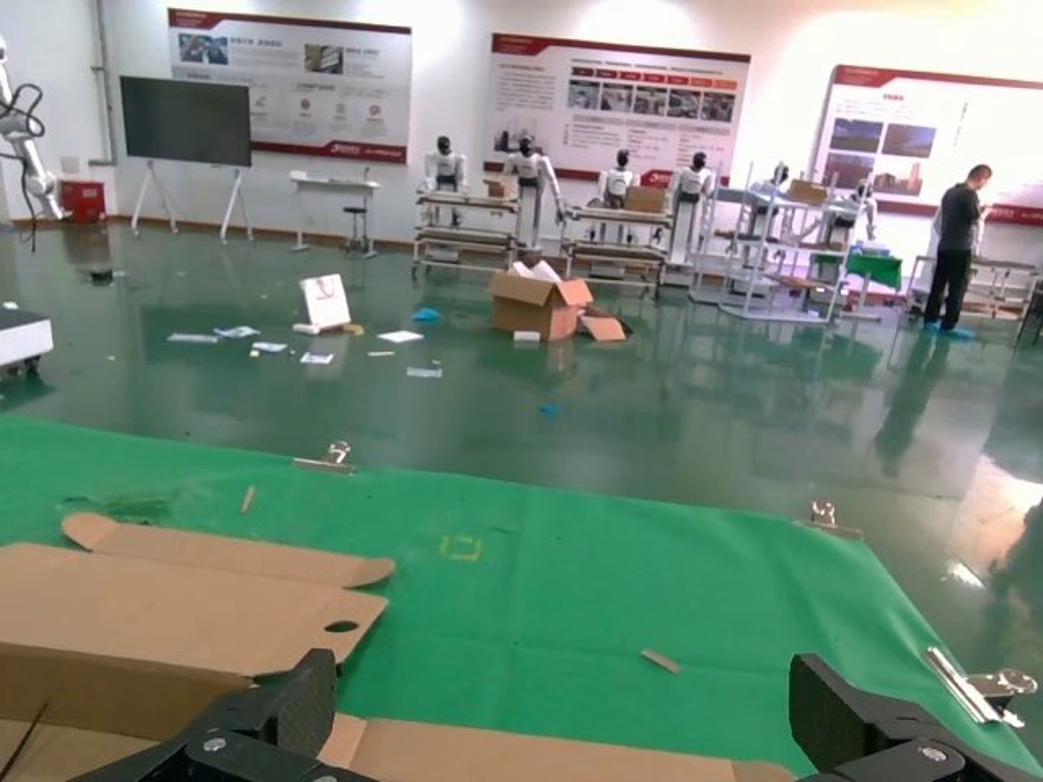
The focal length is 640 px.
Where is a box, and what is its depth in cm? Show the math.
Position in the image: (527, 305)
Edge pixels: (492, 302), (577, 311)
Size in pixels = sqrt((577 - 492)^2 + (311 - 302)^2) = 85 px
Real size: about 57.2 cm
Distance = focal length * real size / size in pixels = 640 * 57.2 / 85 = 430.7 cm
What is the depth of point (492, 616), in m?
0.533
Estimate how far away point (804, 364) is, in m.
4.391
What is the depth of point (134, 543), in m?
0.576
